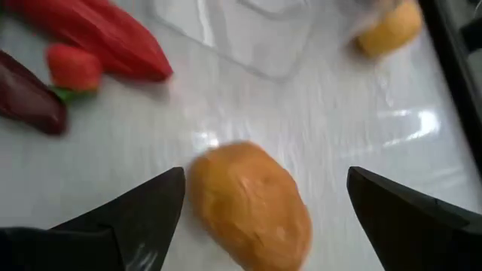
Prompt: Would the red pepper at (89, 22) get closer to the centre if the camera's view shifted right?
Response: no

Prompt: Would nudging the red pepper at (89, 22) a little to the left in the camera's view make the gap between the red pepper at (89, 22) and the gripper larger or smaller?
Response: larger

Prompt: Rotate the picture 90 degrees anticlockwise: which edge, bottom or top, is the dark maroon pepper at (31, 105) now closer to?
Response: bottom

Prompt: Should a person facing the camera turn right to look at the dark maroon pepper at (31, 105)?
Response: yes

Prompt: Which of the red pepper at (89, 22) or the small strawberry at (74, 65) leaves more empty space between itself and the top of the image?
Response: the small strawberry

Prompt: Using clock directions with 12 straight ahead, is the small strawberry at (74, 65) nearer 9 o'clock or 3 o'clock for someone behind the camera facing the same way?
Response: 9 o'clock

